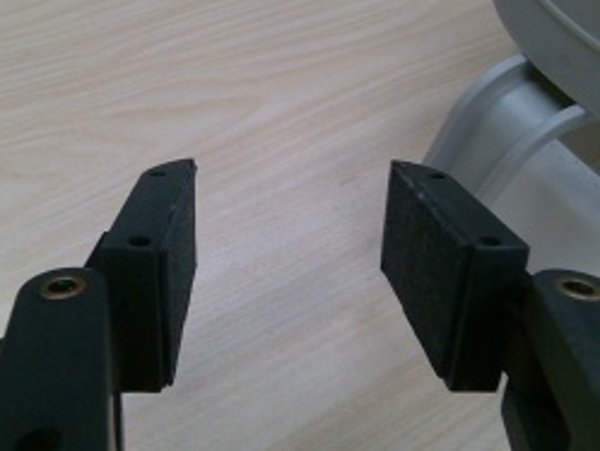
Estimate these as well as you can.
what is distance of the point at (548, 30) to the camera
12.0 centimetres
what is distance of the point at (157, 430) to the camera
15.5 centimetres
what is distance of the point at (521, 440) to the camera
7.6 centimetres
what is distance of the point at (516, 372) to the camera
8.1 centimetres
